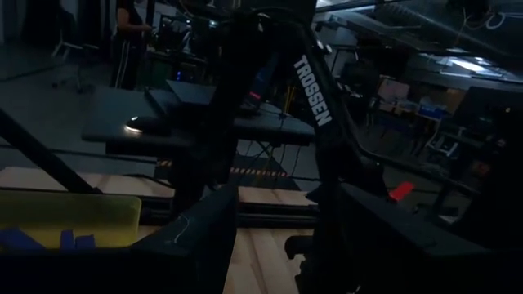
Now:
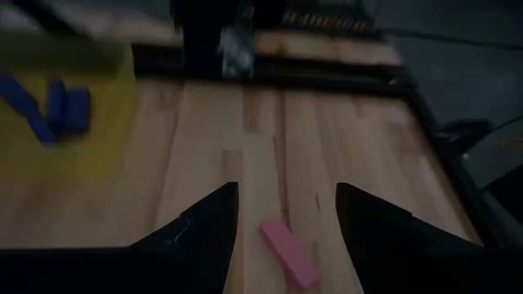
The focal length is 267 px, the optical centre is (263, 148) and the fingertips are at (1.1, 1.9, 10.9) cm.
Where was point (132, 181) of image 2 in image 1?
out of view
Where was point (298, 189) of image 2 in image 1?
out of view
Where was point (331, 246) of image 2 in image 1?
out of view
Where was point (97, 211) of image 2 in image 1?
out of view
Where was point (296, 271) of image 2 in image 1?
out of view
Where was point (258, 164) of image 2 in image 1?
[246, 287]
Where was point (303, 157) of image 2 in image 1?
[277, 279]
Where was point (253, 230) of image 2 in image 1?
out of view
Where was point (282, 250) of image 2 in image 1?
out of view
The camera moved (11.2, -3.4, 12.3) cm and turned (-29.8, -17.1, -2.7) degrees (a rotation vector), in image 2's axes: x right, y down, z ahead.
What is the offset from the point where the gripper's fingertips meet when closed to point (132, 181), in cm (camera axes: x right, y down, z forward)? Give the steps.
Match in image 1: out of view, so can't triangulate
Depth by eye ≈ 31.7 cm
Right of the camera ≈ -15.7 cm
Down from the camera ≈ 4.0 cm
From the fingertips = (right, down, depth) - fingertips = (-15.7, 4.0, 31.7) - (1.1, 1.9, 10.9) = (-16.8, 2.1, 20.8) cm
Between the fingers? no
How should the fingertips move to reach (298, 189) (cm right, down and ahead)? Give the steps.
Match in image 1: out of view, so can't triangulate
Depth by eye ≈ 33.8 cm
Right of the camera = (x - centre x) × depth / focal length = (298 - 263) × 33.8 / 267 = 4.4 cm
Down from the camera = (y - centre y) × depth / focal length = (189 - 148) × 33.8 / 267 = 5.2 cm
From the fingertips = (right, down, depth) - fingertips = (4.4, 5.2, 33.8) - (1.1, 1.9, 10.9) = (3.3, 3.3, 22.9) cm
Between the fingers? no
